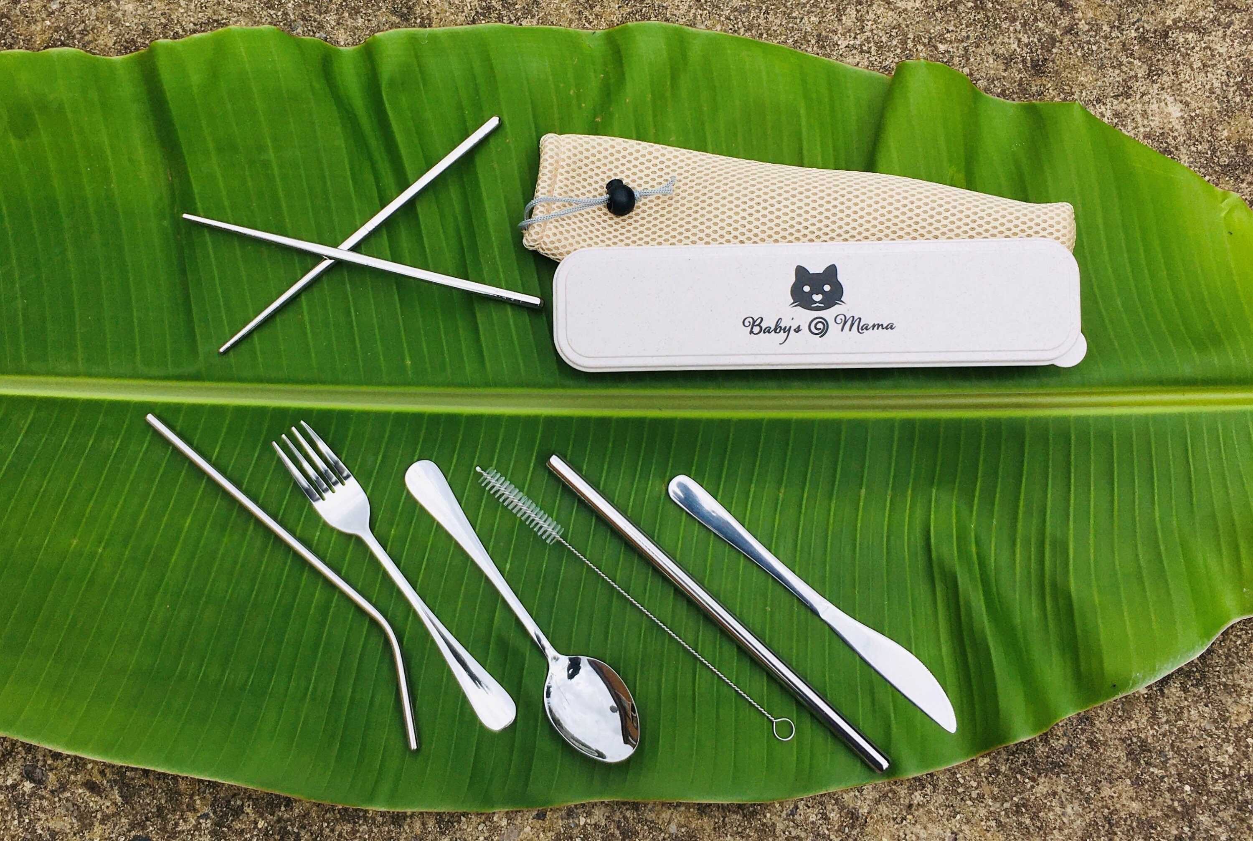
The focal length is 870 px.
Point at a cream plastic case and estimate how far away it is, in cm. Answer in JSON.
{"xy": [820, 306], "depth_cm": 39.8}
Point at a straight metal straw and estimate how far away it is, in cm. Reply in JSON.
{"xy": [721, 616], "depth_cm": 40.3}
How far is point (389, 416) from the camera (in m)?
0.410
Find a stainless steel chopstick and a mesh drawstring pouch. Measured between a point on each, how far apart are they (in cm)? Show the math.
Stainless steel chopstick: pixel (376, 263), depth: about 41.3 cm
Mesh drawstring pouch: pixel (756, 202), depth: about 41.4 cm
Difference across the image: about 18.3 cm
Depth difference = 41.4 - 41.3 = 0.1 cm
Straight-line distance = sqrt(difference across the image^2 + depth difference^2) = sqrt(18.3^2 + 0.1^2) = 18.3 cm
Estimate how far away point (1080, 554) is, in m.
0.401
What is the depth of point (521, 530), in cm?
41.2
